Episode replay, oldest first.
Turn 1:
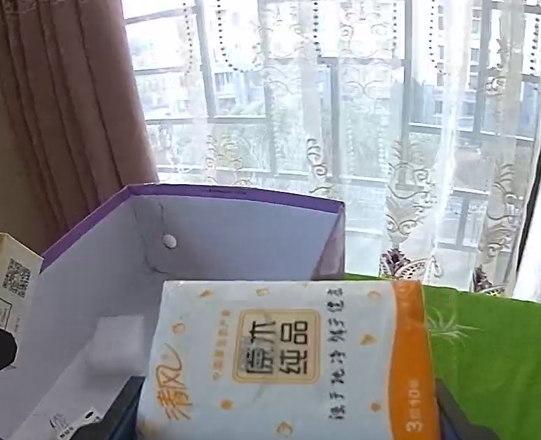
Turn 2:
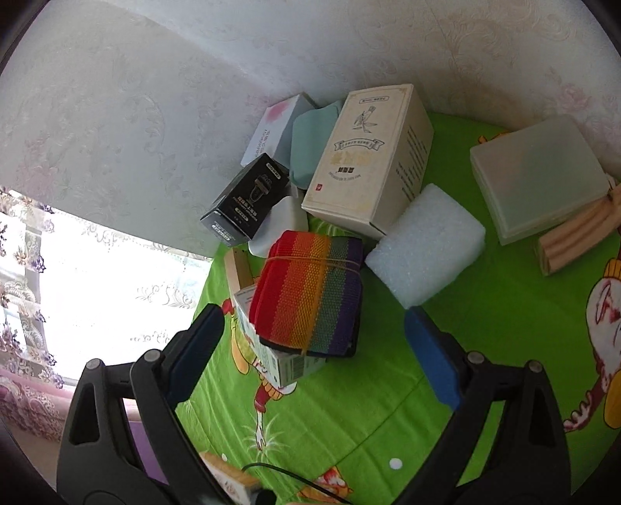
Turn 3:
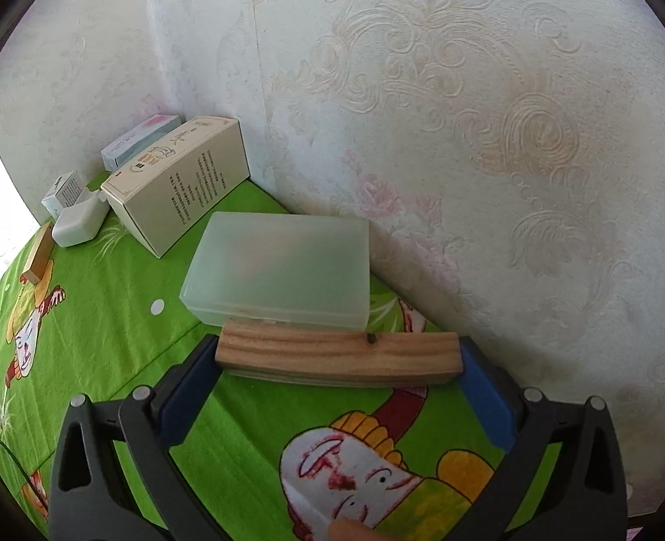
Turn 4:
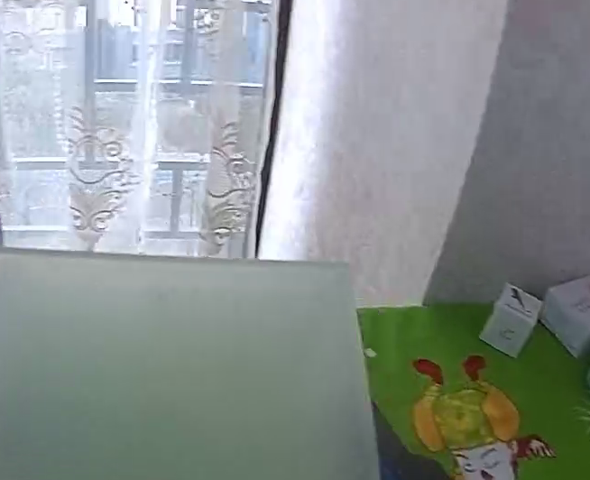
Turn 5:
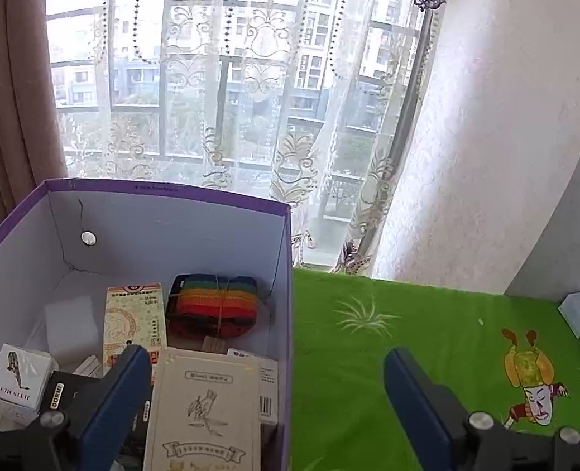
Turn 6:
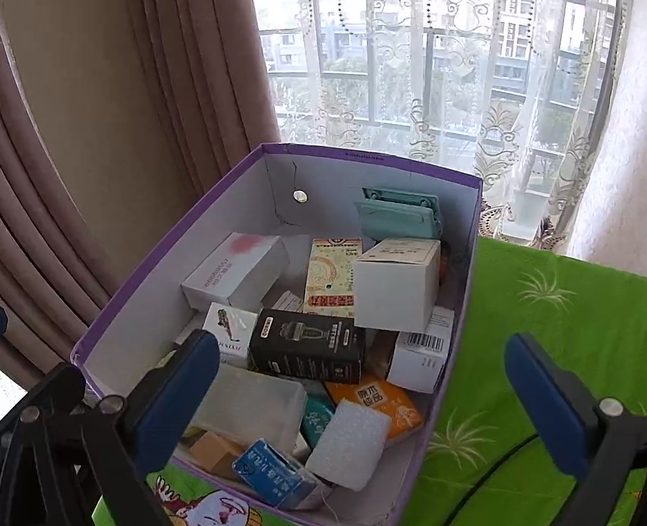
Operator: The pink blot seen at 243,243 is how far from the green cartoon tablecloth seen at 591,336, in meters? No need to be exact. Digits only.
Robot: 0.37
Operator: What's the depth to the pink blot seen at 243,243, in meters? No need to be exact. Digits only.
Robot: 0.33
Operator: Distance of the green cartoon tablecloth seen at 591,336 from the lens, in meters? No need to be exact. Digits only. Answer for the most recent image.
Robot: 0.27
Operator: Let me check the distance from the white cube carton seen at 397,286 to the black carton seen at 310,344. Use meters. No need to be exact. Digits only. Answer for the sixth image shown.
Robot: 0.07
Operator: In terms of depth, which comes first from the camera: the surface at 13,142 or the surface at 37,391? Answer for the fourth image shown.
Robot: surface at 37,391
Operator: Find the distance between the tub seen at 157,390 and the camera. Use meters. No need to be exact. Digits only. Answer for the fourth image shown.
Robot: 0.09
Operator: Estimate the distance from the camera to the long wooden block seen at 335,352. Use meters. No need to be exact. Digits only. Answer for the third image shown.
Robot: 0.10
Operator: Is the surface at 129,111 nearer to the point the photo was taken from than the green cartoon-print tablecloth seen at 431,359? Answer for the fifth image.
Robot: No
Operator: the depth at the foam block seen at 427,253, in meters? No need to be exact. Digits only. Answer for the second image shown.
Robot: 0.11
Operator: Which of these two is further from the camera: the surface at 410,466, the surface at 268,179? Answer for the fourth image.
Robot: surface at 268,179
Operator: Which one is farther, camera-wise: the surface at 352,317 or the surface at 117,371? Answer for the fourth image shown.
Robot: surface at 352,317
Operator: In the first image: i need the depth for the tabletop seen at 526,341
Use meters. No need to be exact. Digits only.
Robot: 0.35
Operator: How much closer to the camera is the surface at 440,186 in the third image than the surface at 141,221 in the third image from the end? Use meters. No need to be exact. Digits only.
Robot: 0.71
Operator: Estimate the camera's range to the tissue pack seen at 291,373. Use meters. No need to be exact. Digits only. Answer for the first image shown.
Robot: 0.10
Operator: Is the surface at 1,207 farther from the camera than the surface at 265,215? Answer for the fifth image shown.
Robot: Yes
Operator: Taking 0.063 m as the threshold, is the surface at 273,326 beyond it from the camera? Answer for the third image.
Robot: Yes
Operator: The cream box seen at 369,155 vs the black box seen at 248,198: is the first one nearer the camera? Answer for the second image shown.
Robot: Yes
